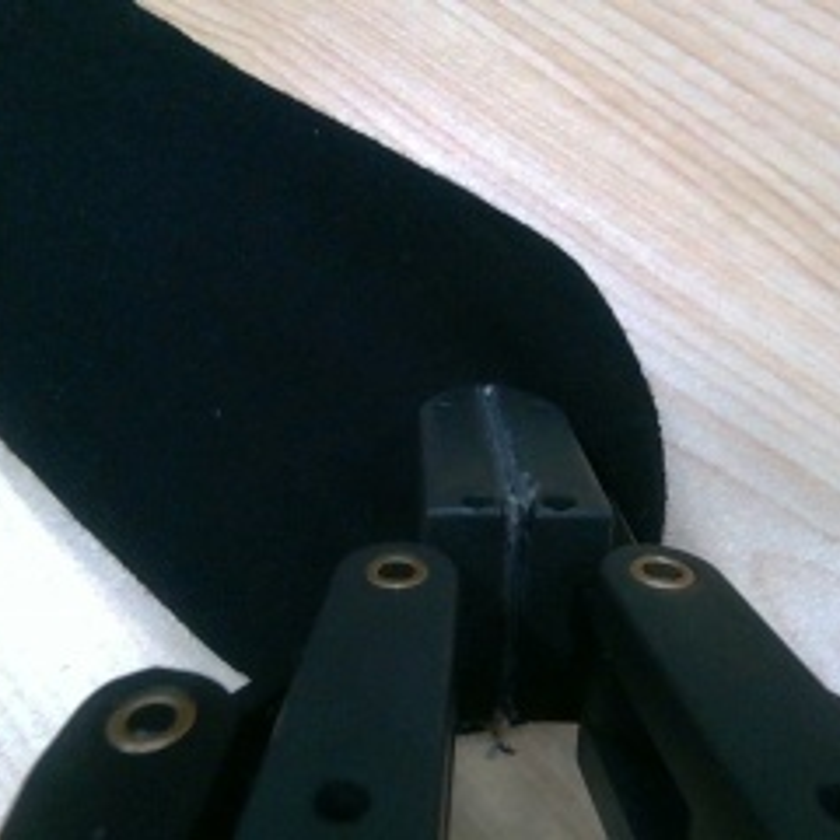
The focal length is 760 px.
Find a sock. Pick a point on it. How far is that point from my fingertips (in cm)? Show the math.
Where the fingertips would meet: at (468, 463), depth ≈ 11.2 cm
Sock: at (194, 288), depth ≈ 11.4 cm
Forward = object depth - fingertip depth = 11.4 - 11.2 = 0.2 cm
Right of the fingertips ≈ -4.1 cm
Down from the fingertips ≈ -2.6 cm
Straight-line distance = √(forward² + right² + down²) = √(0.2² + (-4.1)² + (-2.6)²) = 4.9 cm
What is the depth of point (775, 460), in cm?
11.6
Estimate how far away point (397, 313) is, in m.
0.11
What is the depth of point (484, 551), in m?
0.08
